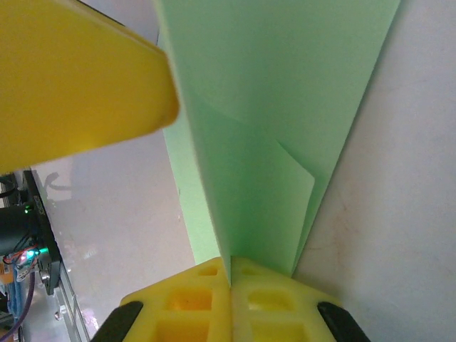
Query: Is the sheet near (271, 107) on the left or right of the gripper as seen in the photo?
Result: It's right for the sheet near (271, 107).
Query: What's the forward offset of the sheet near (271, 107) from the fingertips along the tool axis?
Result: Around 1.1 centimeters to go.
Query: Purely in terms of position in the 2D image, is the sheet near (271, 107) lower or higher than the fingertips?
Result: In the 2D image, the sheet near (271, 107) appears higher than the fingertips.
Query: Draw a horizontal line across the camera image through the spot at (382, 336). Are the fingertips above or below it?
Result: In the camera image, the fingertips are above the spot at (382, 336).
